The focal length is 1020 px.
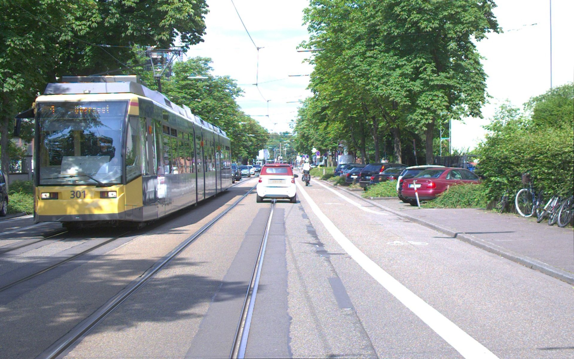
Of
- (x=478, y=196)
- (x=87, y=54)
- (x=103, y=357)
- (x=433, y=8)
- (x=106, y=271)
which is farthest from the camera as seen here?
(x=87, y=54)

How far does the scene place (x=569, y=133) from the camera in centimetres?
2382

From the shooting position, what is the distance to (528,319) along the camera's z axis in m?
10.1

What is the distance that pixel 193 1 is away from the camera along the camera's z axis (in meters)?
42.6

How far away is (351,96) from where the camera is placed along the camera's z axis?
7102cm

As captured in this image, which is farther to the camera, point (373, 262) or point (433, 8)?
point (433, 8)

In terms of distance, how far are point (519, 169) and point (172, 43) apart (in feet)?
68.8

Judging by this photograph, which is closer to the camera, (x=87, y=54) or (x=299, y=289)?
(x=299, y=289)

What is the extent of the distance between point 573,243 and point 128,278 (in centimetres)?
876

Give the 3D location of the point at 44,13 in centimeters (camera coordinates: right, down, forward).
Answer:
(-831, -557, 3543)

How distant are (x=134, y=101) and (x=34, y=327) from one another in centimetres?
1242

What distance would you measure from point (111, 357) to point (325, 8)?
5514 cm

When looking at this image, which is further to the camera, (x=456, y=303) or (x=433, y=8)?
(x=433, y=8)

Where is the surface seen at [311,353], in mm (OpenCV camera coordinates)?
(211, 1424, 8292)

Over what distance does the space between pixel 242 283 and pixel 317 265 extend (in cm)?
262

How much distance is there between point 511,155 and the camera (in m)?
28.2

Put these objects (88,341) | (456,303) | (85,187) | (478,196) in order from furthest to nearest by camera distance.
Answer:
(478,196) → (85,187) → (456,303) → (88,341)

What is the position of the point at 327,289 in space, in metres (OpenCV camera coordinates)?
(0.51, 1.36, 12.35)

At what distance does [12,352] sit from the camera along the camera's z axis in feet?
27.6

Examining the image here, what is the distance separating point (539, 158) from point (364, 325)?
1598 centimetres

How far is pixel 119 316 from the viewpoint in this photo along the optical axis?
33.9 ft

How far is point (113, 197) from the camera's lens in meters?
21.0

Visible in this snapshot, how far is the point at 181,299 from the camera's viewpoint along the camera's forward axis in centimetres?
1174
